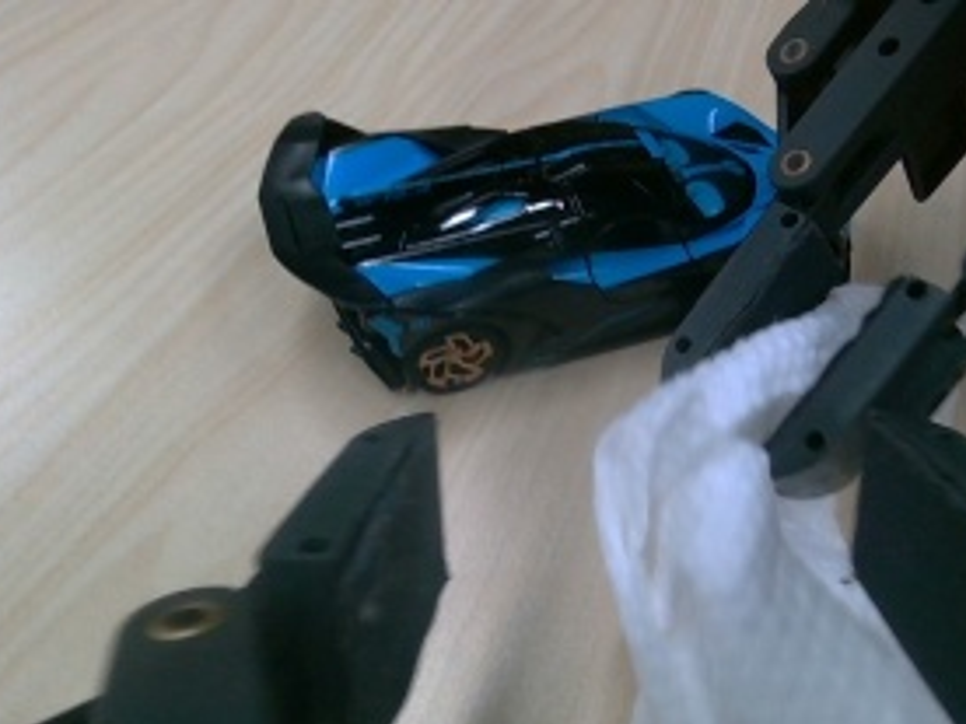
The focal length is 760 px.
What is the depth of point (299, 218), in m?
0.162
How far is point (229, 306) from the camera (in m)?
0.186
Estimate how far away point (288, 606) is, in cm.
6.5
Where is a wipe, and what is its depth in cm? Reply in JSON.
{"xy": [792, 718], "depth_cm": 8.2}
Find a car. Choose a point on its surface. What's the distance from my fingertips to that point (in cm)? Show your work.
Where the fingertips would meet: at (643, 470), depth ≈ 11.4 cm
Car: at (509, 250), depth ≈ 16.8 cm
Ahead = object depth - fingertip depth = 16.8 - 11.4 = 5.4 cm
Right of the fingertips ≈ -2.5 cm
Down from the fingertips ≈ -4.5 cm
Straight-line distance = sqrt(ahead^2 + right^2 + down^2) = sqrt(5.4^2 + (-2.5)^2 + (-4.5)^2) = 7.5 cm
